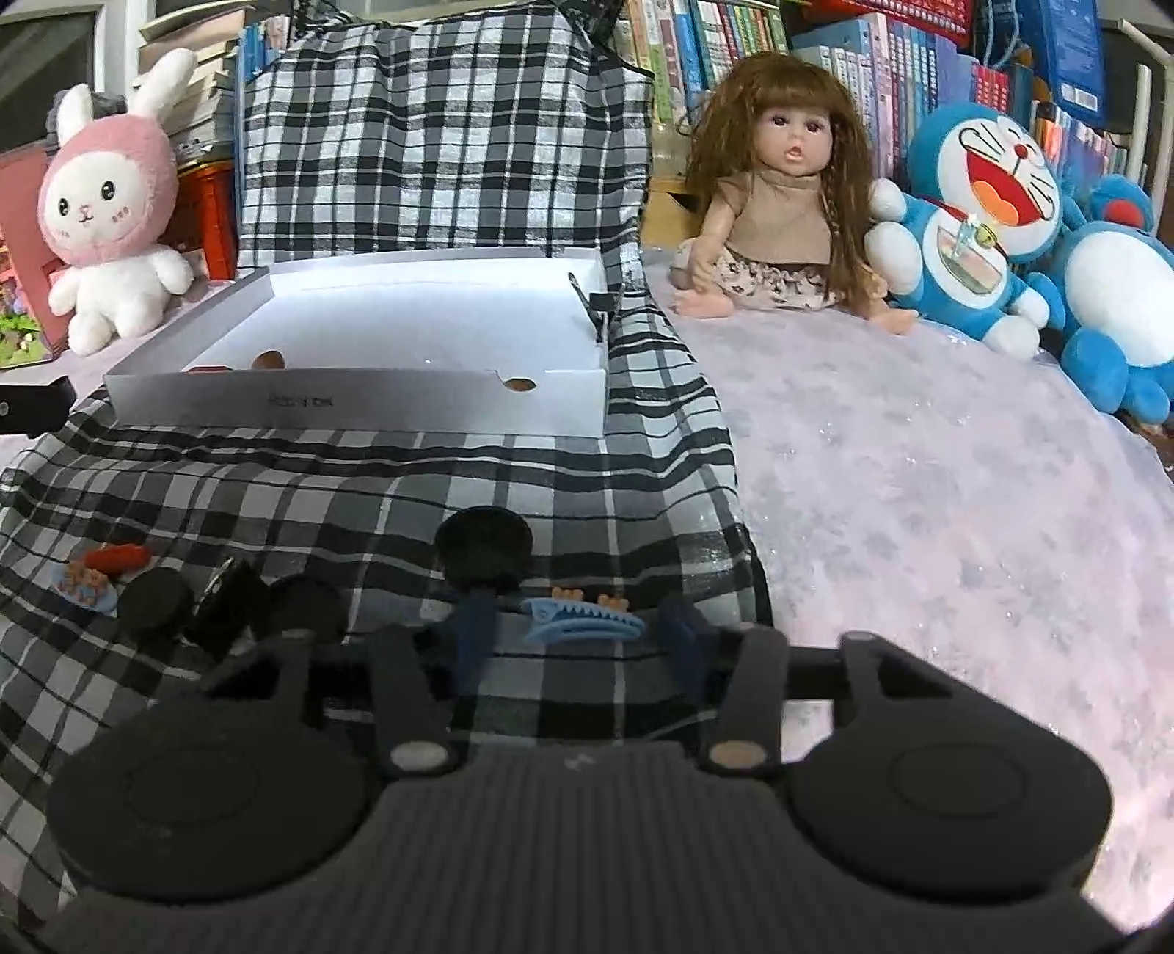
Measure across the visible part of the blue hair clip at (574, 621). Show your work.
Physical size ≈ 3.4 cm
Edge pixels: (533, 621), (643, 621)
Size in pixels = 643 − 533 = 110 px
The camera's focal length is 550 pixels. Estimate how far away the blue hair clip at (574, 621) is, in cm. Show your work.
Depth = focal length × physical size ÷ size in pixels = 550 × 3.4 ÷ 110 = 17.0 cm
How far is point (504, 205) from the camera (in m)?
0.442
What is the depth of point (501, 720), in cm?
14.2
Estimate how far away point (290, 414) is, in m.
0.249
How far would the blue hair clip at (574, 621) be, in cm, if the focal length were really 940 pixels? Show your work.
Depth = focal length × physical size ÷ size in pixels = 940 × 3.4 ÷ 110 = 29.1 cm
